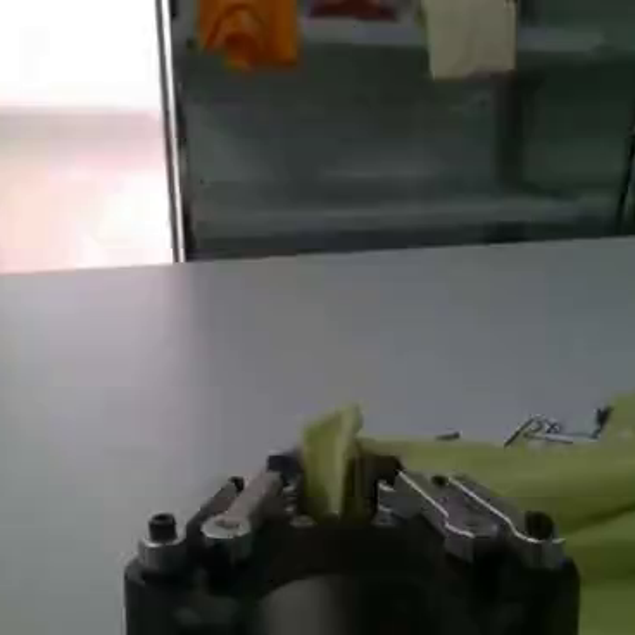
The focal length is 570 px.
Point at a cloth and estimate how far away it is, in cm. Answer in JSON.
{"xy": [249, 30], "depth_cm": 100.6}
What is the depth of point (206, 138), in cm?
141.6
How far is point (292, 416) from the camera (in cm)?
31.5
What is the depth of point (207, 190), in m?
1.373
